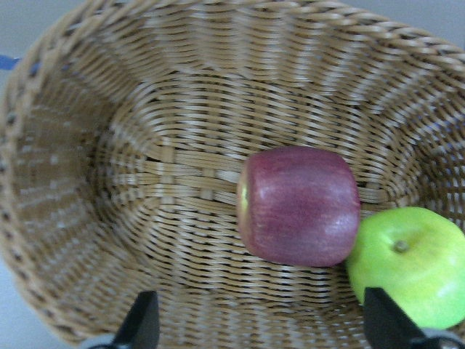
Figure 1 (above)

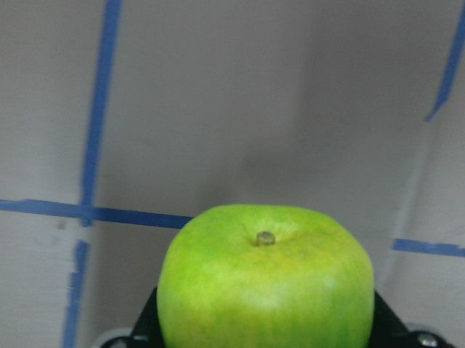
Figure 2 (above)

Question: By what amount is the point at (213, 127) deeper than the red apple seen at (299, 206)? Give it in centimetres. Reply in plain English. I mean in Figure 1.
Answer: About 5.2 cm.

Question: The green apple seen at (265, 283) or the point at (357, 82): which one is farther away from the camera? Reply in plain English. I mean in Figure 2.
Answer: The point at (357, 82) is the more distant one.

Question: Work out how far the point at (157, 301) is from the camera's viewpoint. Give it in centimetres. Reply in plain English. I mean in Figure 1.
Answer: Looks like 14.5 cm.

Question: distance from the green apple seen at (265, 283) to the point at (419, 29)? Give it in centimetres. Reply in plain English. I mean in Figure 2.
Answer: approx 21.6 cm

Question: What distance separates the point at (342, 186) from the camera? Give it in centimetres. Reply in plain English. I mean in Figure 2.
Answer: Roughly 25.3 cm from the viewpoint.

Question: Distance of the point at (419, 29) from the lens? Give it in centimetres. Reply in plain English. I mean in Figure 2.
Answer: I'd say 23.7 cm.

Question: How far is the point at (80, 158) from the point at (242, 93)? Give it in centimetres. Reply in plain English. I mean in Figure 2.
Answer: 12.0 cm

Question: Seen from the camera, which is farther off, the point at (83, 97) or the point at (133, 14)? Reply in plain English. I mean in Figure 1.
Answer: The farther one is the point at (83, 97).

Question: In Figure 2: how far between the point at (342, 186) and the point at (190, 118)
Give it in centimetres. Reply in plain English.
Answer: About 12.3 cm.

